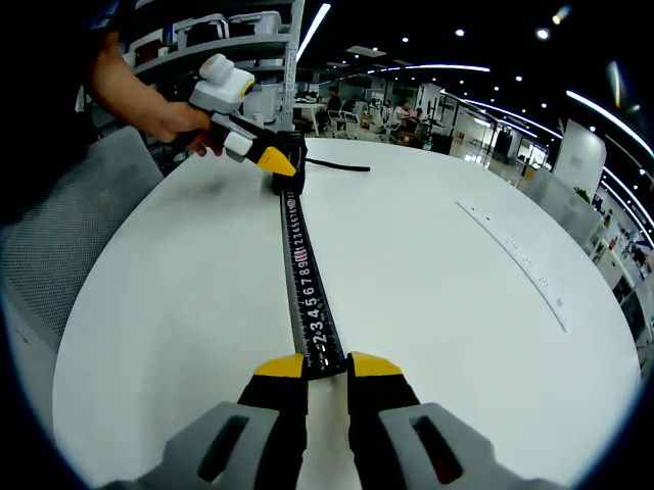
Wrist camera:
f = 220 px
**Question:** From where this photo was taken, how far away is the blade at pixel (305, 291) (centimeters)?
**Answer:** 15.6

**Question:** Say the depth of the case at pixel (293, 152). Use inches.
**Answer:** 10.3

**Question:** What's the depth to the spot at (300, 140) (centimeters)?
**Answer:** 26.4

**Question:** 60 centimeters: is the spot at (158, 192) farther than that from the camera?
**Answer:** No.

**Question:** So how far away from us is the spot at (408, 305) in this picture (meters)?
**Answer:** 0.171

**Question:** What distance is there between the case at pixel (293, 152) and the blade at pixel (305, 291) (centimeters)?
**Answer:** 19.5

